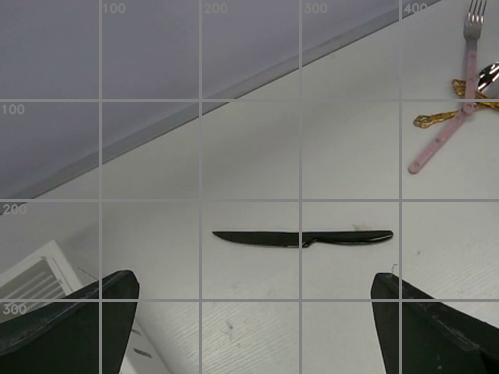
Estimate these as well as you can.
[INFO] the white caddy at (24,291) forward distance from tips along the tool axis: 0.13 m
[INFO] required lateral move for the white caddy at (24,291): left
